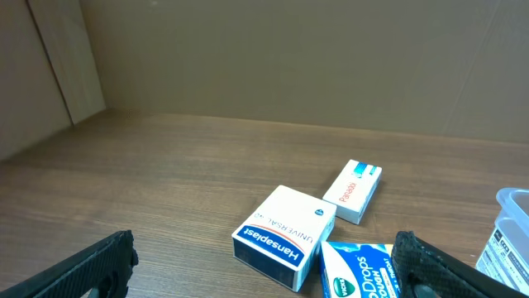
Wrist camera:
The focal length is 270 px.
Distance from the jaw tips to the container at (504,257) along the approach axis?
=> 3.7 inches
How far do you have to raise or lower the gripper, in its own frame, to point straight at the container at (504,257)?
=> 4.4 inches down
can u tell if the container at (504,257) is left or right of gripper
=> right
